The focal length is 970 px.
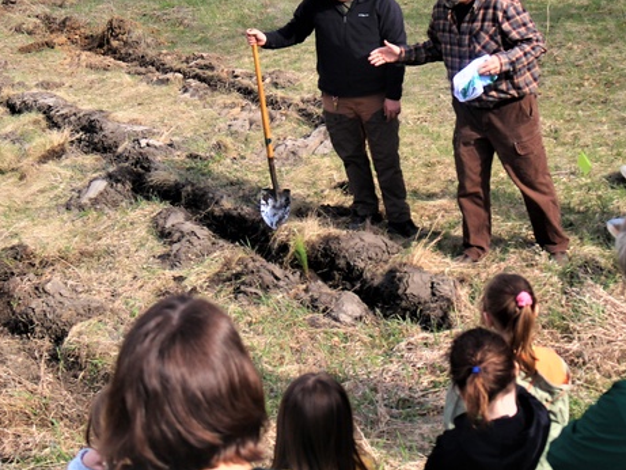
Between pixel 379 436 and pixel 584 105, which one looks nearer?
pixel 379 436

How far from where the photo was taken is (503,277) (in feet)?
12.2

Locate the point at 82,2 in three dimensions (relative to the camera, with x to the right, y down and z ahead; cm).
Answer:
(-365, -369, 1549)

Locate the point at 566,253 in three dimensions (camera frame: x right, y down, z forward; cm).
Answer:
(169, 12, 642)

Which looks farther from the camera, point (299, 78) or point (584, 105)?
point (299, 78)

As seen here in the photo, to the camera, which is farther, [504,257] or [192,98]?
[192,98]

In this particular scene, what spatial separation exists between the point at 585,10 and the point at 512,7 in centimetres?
687

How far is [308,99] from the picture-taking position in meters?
10.3

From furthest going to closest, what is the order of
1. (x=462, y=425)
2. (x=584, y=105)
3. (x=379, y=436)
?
(x=584, y=105)
(x=379, y=436)
(x=462, y=425)

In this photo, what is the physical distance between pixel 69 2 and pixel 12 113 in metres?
5.11

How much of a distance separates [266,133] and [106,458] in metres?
5.60

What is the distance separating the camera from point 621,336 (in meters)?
5.41

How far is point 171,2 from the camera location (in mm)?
14933

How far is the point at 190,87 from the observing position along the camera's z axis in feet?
36.3

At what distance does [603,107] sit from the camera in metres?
9.20

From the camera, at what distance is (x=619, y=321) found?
18.1 feet

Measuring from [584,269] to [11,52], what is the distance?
962 centimetres

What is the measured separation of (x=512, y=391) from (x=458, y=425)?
0.21 meters

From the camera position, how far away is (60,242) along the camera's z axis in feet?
24.9

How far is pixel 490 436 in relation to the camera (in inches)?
125

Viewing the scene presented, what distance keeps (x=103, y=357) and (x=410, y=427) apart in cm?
198

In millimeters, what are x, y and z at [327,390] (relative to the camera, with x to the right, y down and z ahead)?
(50, 501, 3173)

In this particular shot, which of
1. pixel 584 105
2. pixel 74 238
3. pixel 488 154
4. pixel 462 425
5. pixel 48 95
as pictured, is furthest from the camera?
pixel 48 95
